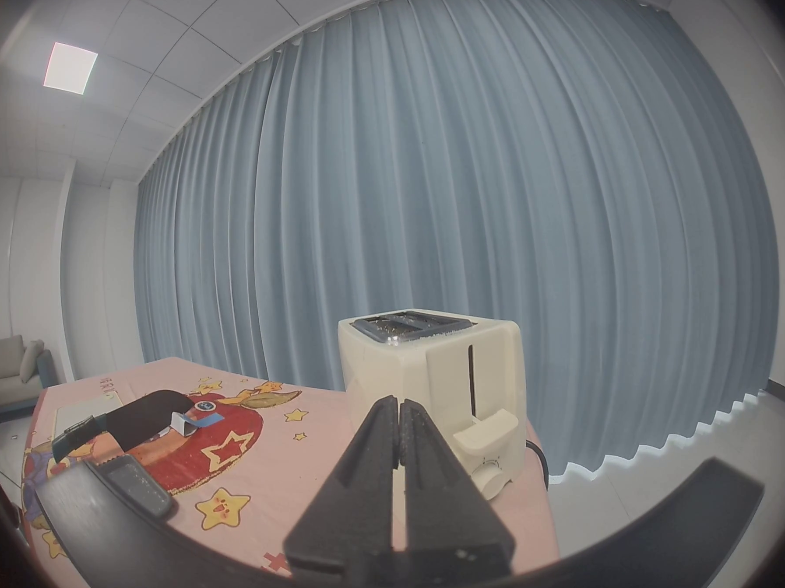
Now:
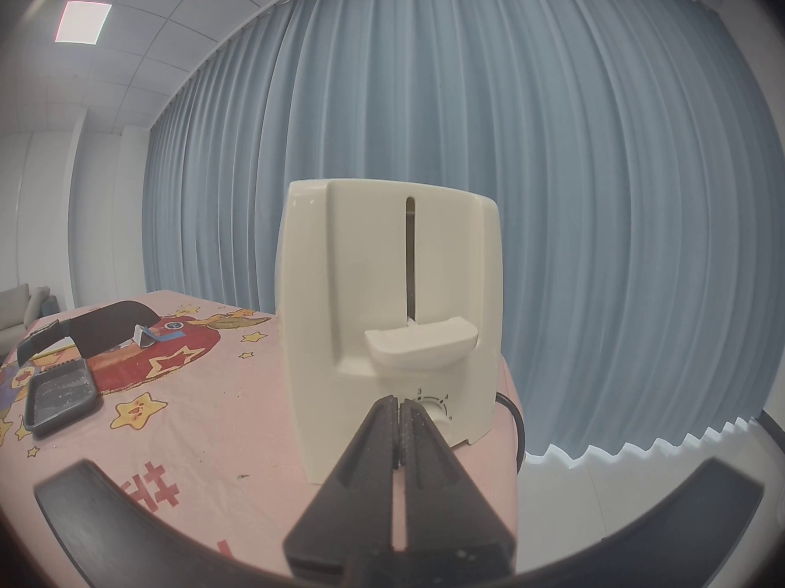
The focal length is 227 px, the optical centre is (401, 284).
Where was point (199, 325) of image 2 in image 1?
[233, 405]
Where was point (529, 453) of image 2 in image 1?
[551, 475]
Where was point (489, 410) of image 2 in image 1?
[522, 454]
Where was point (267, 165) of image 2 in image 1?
[263, 226]
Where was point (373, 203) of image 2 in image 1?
[450, 356]
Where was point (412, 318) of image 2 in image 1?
[474, 416]
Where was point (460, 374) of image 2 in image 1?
[505, 441]
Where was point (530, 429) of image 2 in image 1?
[549, 456]
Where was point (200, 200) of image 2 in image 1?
[195, 259]
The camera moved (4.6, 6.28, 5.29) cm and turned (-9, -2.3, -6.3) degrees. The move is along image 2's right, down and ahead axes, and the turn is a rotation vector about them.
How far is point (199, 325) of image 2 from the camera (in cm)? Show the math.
In image 1: (233, 405)
Lens distortion: too large to triangulate
Estimated depth ≈ 33.8 cm
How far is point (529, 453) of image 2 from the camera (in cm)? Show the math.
In image 1: (551, 475)
Lens distortion: too large to triangulate
Estimated depth ≈ 80.1 cm
